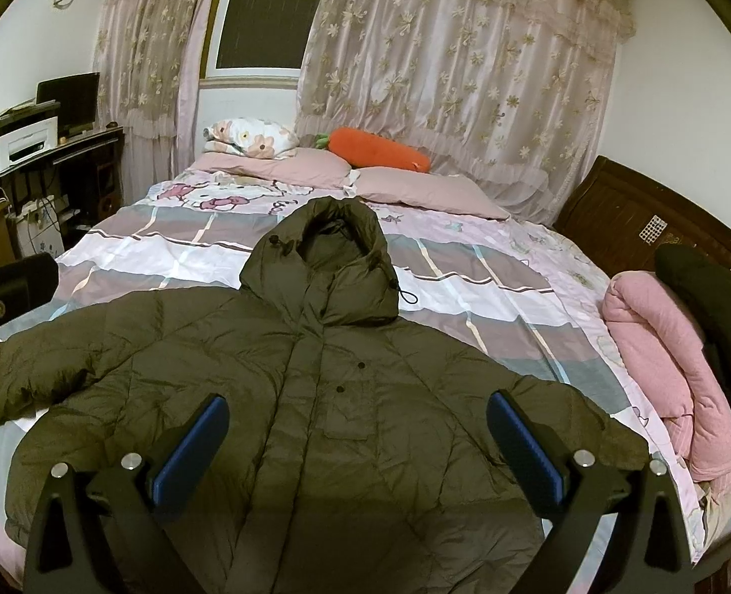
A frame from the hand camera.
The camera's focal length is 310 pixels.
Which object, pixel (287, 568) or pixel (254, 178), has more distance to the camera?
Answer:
Pixel (254, 178) is the farther one.
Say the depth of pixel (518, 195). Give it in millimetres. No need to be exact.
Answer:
Maybe 1576 mm.
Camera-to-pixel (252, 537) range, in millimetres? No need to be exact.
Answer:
Pixel (252, 537) sits about 226 mm away.
